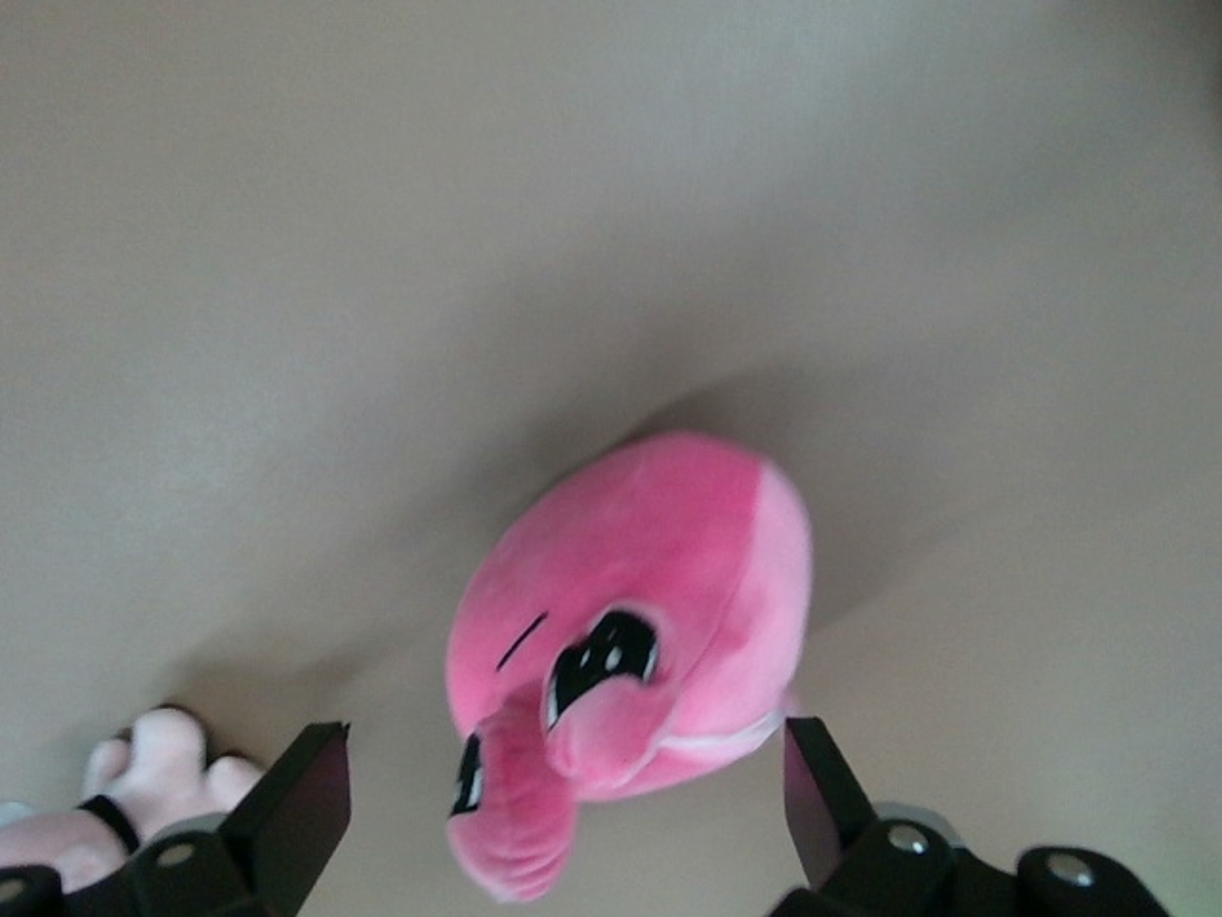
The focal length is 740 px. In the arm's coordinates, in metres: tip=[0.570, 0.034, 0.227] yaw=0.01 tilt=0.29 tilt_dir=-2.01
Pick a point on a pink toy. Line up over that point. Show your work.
Pink toy: pixel (625, 639)
Going straight down, the gripper lands at: (636, 455)
Gap right in the image ~ 0.006 m
Gap up in the image ~ -0.022 m
Image right, in the arm's axes = (cos(yaw), sin(yaw)) = (cos(0.01), sin(0.01)) = (1.000, 0.010)
Image up, in the arm's axes = (-sin(yaw), cos(yaw)) = (-0.010, 1.000)
Move = gap right * image right + gap up * image up = 0.006 * (1.000, 0.010) + (-0.022) * (-0.010, 1.000) = (0.006, -0.022) m
Goal = tip + move = (0.570, 0.034) + (0.006, -0.022) = (0.576, 0.012) m
Distance to move = sqrt(0.006**2 + (-0.022)**2) = 0.023 m
Lined up to begin with (within 0.02 m)? 0.023 >= 0.02, so no
